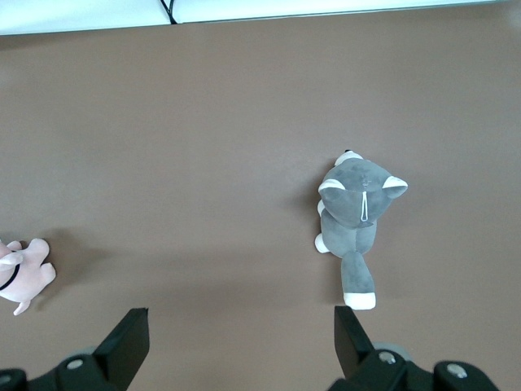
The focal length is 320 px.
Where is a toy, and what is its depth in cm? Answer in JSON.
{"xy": [24, 277], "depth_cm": 58.7}
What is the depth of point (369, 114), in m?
0.642
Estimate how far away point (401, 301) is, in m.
0.636
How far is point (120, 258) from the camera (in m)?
0.650
